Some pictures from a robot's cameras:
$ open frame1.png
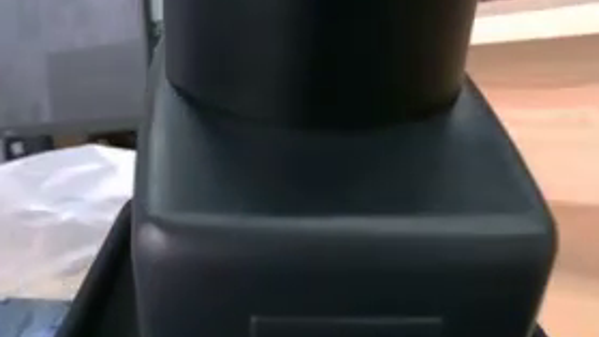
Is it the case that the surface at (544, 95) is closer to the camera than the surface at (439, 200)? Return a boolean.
False

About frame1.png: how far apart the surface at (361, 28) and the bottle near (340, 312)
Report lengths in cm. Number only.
2.6

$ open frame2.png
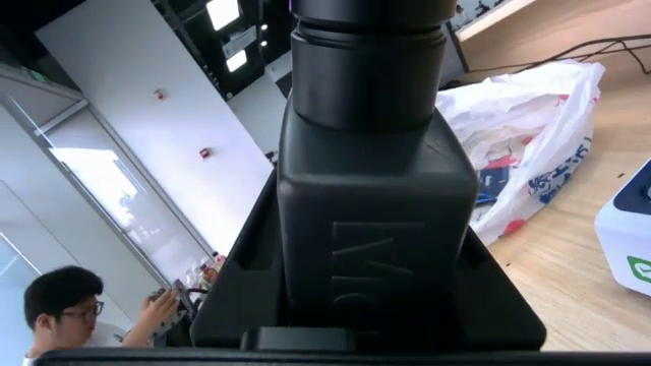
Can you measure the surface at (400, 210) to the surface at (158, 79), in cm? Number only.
419.4

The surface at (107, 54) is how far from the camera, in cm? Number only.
349.7

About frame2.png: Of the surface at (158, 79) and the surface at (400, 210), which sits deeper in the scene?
surface at (158, 79)

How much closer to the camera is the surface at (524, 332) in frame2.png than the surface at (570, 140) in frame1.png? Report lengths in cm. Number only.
55.6

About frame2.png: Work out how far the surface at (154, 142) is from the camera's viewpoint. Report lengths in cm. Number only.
362.6

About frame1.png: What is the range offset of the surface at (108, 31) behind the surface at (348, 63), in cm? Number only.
77.4

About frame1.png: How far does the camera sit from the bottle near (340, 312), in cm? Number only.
6.1

